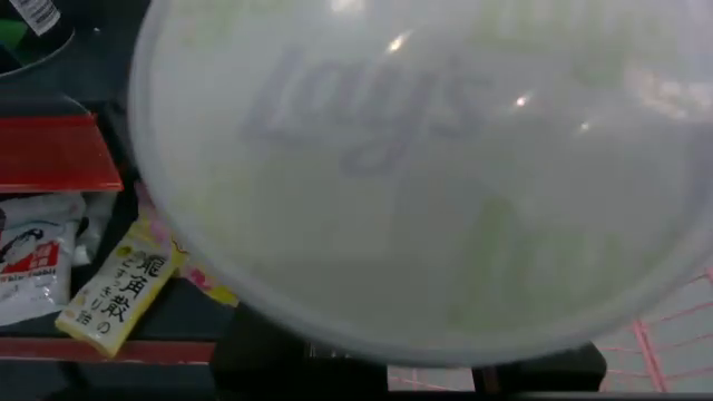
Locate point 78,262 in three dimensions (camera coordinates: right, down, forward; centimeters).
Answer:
(-45.5, 10.2, 59.4)

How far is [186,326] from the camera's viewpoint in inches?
21.03

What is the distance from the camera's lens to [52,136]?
6.93 inches

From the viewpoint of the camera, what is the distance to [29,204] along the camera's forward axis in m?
0.631

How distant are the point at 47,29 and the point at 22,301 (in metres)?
0.566

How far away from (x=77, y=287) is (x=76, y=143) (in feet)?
1.785

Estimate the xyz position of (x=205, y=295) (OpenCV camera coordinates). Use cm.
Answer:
(-23.1, 14.8, 56.1)

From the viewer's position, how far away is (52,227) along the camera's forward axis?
0.607m

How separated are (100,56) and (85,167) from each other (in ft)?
0.203

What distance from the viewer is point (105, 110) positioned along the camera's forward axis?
0.555ft

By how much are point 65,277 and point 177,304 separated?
0.195 meters

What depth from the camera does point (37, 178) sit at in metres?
0.194

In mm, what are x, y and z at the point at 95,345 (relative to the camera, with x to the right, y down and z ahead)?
(-371, 208, 515)

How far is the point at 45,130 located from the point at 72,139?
0.047 feet

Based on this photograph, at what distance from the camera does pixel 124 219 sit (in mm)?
664

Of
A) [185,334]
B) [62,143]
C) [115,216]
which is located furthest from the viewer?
[115,216]

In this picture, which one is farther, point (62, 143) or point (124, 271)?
point (124, 271)

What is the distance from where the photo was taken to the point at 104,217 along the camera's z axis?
2.164 ft

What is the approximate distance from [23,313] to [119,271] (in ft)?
0.500

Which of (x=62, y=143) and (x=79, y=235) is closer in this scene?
(x=62, y=143)

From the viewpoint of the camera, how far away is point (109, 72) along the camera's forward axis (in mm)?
185

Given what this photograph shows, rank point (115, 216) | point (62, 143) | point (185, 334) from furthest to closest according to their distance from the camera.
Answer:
point (115, 216), point (185, 334), point (62, 143)

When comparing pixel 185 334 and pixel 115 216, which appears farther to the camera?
pixel 115 216
